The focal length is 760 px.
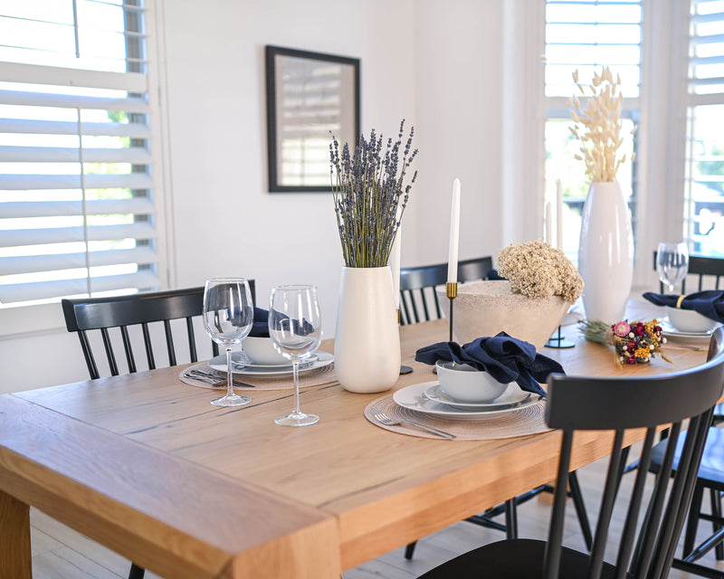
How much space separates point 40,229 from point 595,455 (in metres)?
2.17

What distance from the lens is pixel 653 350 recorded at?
5.65 ft

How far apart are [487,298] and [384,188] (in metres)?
0.42

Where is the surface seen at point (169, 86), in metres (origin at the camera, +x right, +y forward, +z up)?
(-0.77, 3.05, 0.81)

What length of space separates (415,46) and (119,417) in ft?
10.7

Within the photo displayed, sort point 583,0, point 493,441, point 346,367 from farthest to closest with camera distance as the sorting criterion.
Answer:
point 583,0
point 346,367
point 493,441

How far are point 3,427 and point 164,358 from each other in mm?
1821

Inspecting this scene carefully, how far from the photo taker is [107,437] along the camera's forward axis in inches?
46.9

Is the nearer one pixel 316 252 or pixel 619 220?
pixel 619 220

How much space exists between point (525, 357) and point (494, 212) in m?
2.75

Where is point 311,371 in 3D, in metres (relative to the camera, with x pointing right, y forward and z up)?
(-0.11, 1.65, -0.18)

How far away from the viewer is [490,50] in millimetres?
3883

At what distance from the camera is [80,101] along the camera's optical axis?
280cm

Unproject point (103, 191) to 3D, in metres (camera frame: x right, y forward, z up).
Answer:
(-0.99, 2.93, 0.38)

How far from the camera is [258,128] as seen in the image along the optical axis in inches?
133

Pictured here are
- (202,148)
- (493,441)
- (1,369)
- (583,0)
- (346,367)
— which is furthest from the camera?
(583,0)

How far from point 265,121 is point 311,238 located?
0.60 m

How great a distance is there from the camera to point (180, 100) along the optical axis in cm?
310

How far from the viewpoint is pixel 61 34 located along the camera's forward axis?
274 cm

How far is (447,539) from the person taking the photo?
252 centimetres

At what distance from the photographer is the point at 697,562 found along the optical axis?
236 cm

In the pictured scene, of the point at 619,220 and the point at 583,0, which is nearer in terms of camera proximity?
the point at 619,220
